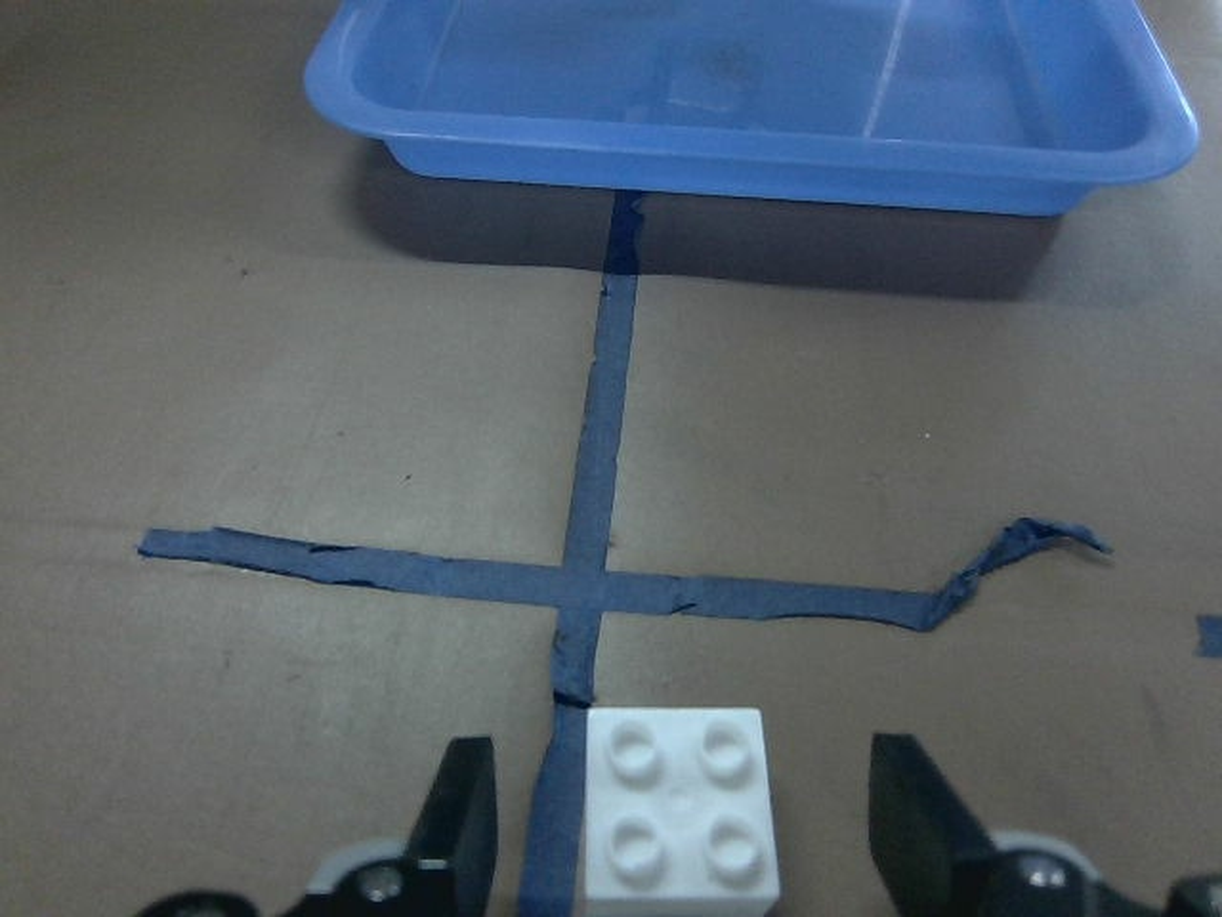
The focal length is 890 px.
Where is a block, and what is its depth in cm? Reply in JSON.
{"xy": [680, 845], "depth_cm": 14.8}
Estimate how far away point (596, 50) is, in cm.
33.5
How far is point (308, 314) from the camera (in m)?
0.25
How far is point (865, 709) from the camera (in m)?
0.18
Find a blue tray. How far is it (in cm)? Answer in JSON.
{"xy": [995, 106], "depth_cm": 31.5}
